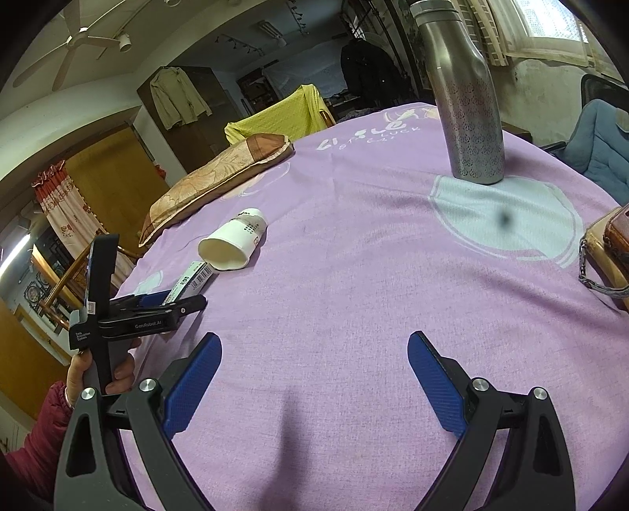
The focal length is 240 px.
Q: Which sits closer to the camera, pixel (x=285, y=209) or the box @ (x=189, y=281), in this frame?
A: the box @ (x=189, y=281)
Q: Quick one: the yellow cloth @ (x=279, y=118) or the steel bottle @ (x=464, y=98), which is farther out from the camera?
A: the yellow cloth
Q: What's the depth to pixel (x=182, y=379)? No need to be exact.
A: 7 cm
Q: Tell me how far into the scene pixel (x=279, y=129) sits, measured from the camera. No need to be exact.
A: 119 cm
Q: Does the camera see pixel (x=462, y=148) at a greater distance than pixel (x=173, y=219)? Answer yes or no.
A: no
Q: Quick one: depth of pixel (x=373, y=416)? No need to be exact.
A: 11 cm
